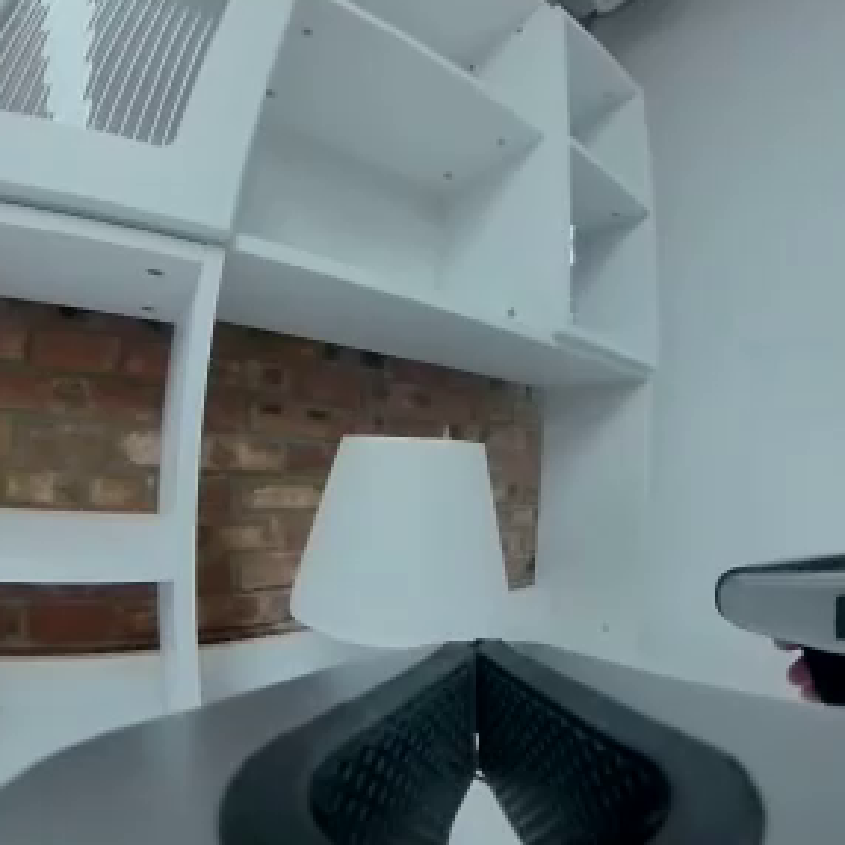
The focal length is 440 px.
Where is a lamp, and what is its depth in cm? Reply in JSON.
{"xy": [400, 568], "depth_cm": 34.5}
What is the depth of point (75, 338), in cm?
46.0
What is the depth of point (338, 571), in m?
0.350
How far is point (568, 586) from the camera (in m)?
0.841
